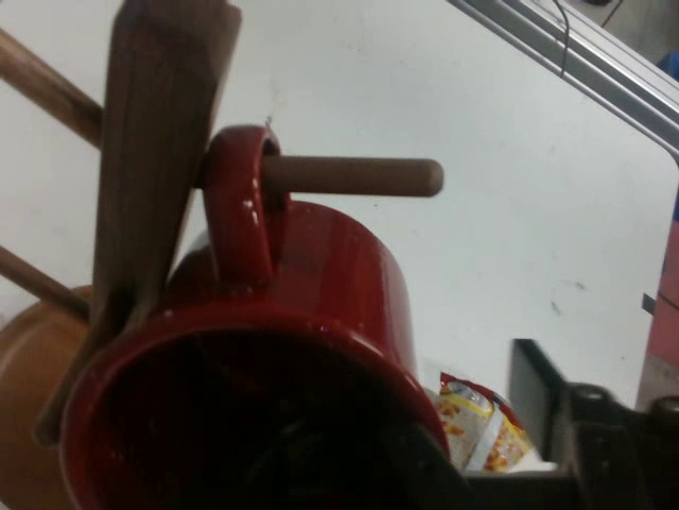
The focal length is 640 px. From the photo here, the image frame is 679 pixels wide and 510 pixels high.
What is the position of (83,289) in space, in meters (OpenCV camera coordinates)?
(-0.155, 0.021, 0.391)

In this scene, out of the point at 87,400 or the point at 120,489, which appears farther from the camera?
the point at 120,489

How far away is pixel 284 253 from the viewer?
0.163 metres

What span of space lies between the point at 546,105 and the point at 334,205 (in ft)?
0.881

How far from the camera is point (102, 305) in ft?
0.664

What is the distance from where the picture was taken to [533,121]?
0.618m

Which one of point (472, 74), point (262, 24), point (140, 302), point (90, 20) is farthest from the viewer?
point (472, 74)

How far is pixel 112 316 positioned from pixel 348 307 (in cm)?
9.0

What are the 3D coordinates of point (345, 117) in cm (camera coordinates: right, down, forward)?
(0.4, -11.6, 54.3)

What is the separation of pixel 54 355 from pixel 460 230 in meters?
0.319

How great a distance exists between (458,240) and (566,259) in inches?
4.06

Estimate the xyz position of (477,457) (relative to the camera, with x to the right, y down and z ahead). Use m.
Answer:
(0.088, 0.129, 0.412)

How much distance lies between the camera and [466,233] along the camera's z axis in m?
0.534

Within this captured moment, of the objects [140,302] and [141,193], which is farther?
[140,302]

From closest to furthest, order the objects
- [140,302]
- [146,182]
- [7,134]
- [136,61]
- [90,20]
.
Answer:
[136,61], [146,182], [140,302], [7,134], [90,20]

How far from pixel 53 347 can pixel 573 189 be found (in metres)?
0.456

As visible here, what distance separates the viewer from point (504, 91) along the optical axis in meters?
0.622

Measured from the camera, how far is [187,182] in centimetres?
15.7

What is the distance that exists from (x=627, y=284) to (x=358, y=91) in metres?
0.291

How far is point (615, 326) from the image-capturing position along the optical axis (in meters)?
0.544

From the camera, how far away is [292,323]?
139 mm

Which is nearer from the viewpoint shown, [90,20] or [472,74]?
[90,20]

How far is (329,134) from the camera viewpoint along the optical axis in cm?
53.0
